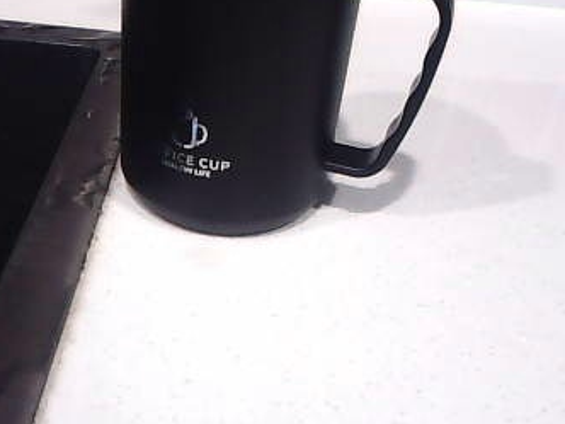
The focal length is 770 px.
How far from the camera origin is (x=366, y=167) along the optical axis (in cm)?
29.2

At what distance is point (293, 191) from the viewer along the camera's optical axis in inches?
11.16

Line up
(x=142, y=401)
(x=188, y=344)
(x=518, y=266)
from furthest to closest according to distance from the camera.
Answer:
(x=518, y=266) > (x=188, y=344) > (x=142, y=401)

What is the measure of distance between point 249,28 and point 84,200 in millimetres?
97

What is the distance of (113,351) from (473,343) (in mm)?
116

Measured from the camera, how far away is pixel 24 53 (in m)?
0.397

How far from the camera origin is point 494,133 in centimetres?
38.0

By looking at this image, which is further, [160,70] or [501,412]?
[160,70]

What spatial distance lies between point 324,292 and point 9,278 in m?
0.105

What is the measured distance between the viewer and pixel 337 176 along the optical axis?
33.1 centimetres

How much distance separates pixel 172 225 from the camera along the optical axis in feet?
0.947

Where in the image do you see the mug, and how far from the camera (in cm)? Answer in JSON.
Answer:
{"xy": [245, 60], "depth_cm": 24.5}

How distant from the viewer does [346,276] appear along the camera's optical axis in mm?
276

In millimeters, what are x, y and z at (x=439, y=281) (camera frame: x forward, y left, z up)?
(281, -56, -25)

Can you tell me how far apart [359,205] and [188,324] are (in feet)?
0.328

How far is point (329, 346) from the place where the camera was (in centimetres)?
24.7

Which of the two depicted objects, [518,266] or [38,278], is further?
[518,266]

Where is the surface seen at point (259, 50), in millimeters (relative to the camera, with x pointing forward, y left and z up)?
(243, 7, 51)
